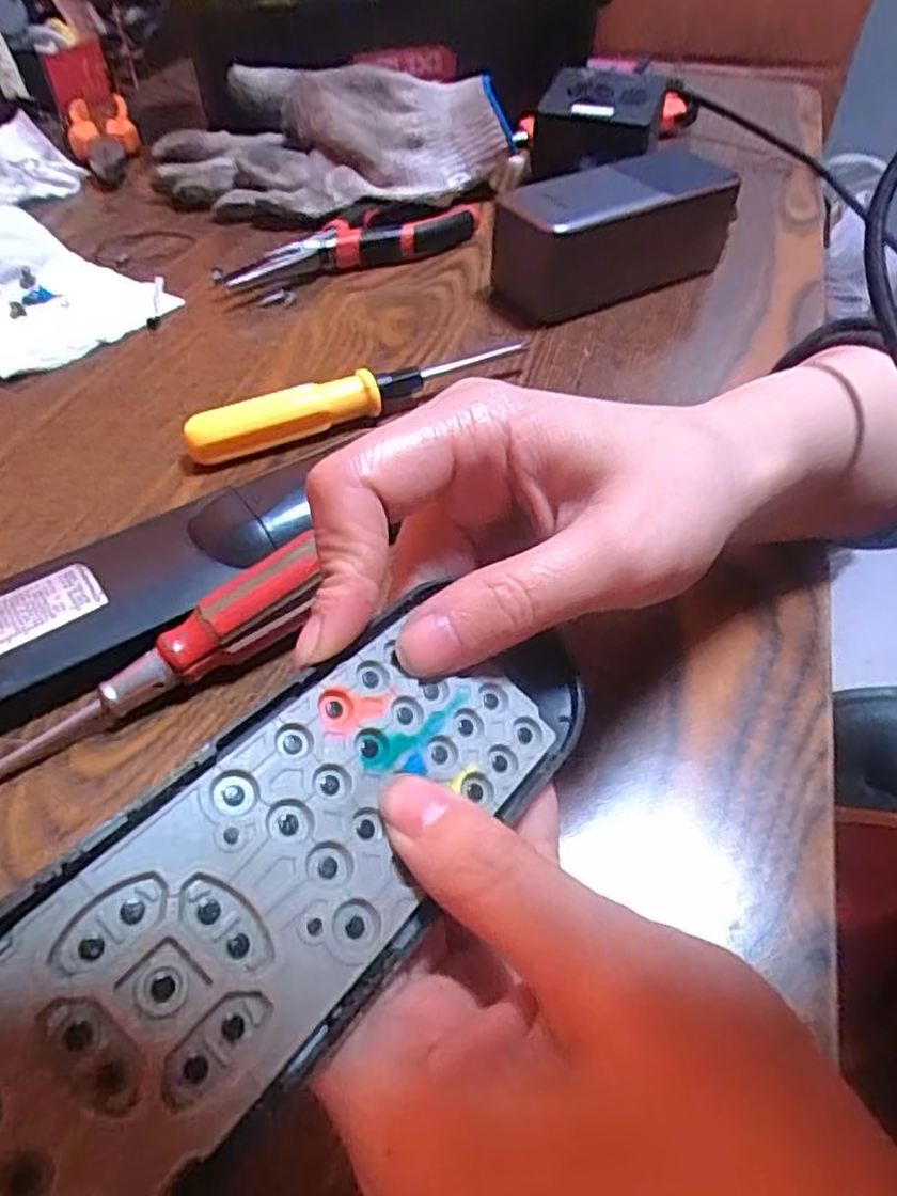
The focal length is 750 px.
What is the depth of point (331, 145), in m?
0.465
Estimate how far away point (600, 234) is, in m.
0.385
